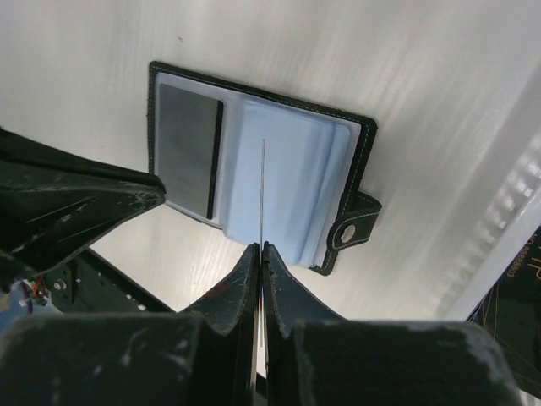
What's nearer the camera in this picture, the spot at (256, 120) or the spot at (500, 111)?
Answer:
spot at (500, 111)
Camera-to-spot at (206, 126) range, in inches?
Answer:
8.4
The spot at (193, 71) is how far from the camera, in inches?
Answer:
8.3
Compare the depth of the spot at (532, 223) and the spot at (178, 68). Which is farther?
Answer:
spot at (178, 68)
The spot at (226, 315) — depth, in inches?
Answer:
2.9
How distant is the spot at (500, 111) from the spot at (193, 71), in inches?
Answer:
6.7
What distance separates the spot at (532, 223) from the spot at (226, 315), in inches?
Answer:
6.0
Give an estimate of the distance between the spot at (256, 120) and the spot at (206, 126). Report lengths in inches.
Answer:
1.5
